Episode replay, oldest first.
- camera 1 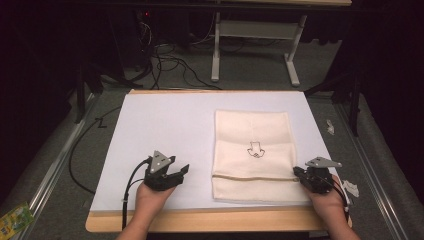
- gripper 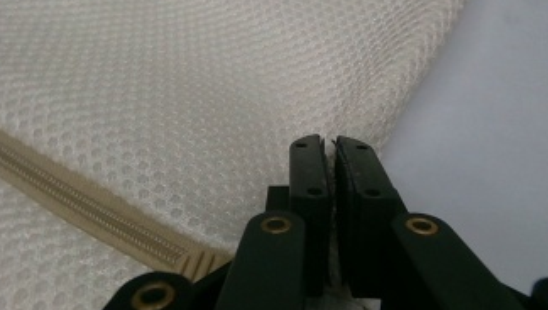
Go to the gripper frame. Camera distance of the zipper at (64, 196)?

~104 mm

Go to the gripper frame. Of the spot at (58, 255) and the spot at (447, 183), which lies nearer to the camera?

the spot at (58, 255)

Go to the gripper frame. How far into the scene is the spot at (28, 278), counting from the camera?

~93 mm

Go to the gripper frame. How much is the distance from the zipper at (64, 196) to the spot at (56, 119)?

~26 mm

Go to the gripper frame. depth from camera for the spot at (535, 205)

~115 mm

